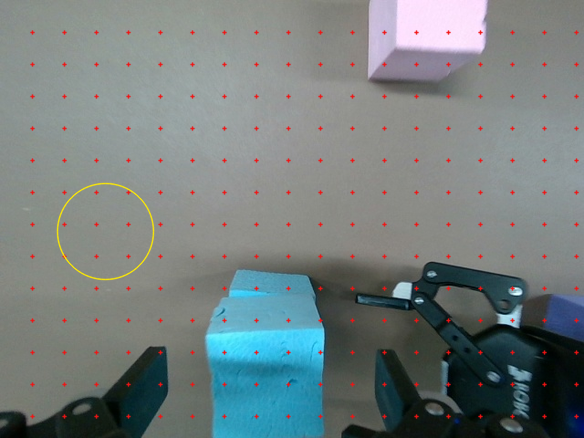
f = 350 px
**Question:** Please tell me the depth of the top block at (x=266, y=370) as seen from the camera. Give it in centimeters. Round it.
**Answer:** ~17 centimetres

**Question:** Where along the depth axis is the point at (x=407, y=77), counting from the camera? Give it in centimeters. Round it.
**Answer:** ~27 centimetres

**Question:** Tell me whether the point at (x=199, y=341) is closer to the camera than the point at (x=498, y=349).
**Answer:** no

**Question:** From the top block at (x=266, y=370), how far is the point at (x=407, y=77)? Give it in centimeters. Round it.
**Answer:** ~23 centimetres

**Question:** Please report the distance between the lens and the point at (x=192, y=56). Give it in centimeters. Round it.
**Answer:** ~27 centimetres

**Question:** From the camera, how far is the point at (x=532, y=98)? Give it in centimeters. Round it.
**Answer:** ~29 centimetres

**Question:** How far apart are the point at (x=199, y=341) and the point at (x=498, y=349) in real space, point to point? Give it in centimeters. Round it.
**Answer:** ~22 centimetres

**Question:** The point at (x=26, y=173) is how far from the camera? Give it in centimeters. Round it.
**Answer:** ~27 centimetres

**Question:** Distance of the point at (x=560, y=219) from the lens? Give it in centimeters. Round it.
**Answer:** ~30 centimetres

